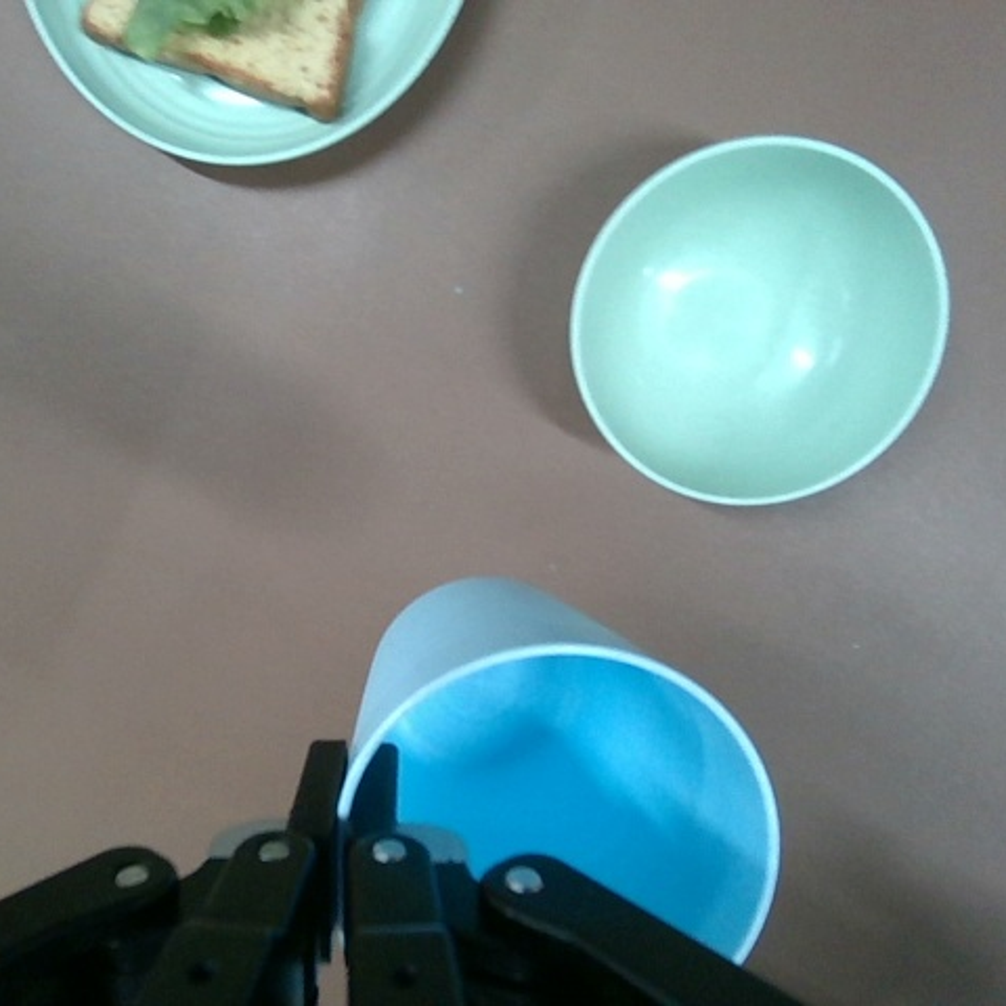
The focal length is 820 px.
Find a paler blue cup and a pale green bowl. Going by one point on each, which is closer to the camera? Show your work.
Paler blue cup: pixel (548, 738), depth ~ 22.3 cm
Pale green bowl: pixel (761, 298), depth ~ 34.0 cm
Compare the depths: 22.3 < 34.0
Closer: paler blue cup
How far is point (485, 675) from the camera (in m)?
0.241
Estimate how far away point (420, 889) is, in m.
0.108
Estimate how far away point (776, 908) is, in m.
0.405
